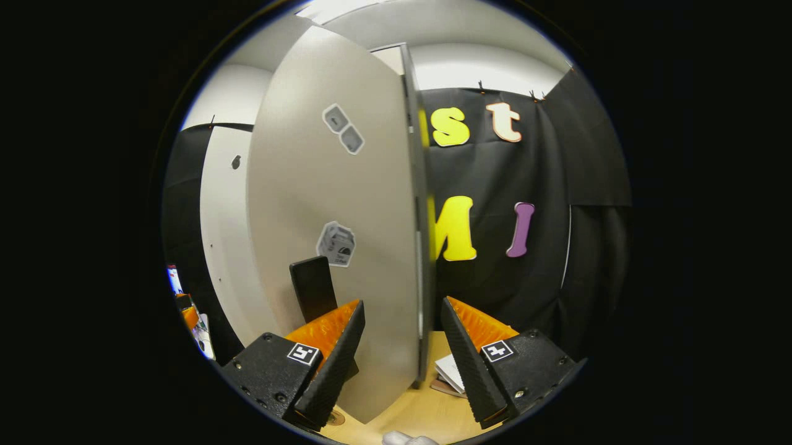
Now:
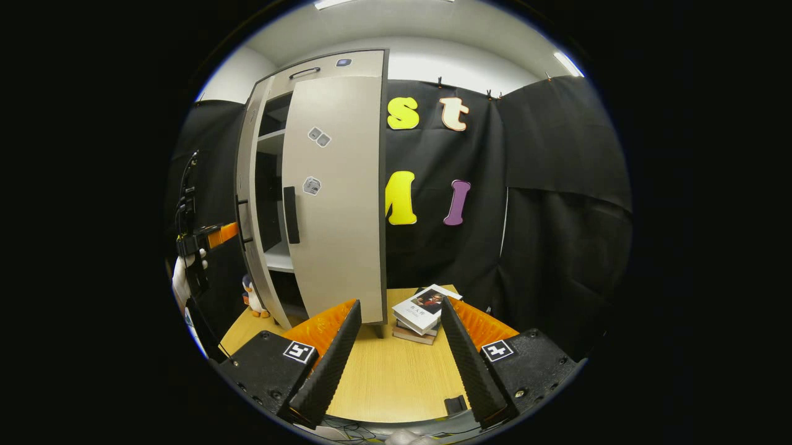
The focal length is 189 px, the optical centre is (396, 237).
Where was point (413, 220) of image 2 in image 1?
[473, 254]
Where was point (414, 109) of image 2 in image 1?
[462, 120]
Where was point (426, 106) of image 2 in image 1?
[474, 116]
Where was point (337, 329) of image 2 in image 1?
on the gripper
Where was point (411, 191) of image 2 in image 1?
[469, 220]
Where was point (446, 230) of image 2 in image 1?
[507, 263]
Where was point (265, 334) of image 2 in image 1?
on the gripper
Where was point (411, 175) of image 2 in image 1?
[468, 201]
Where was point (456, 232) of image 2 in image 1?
[517, 264]
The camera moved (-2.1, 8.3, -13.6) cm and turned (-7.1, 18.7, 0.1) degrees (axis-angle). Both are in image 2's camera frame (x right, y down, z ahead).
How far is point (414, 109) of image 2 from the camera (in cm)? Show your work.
Match in image 1: (462, 120)
Lens distortion: too large to triangulate
Estimated depth: about 84.0 cm
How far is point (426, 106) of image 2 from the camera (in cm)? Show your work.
Match in image 1: (474, 116)
Lens distortion: too large to triangulate
Estimated depth: about 83.7 cm
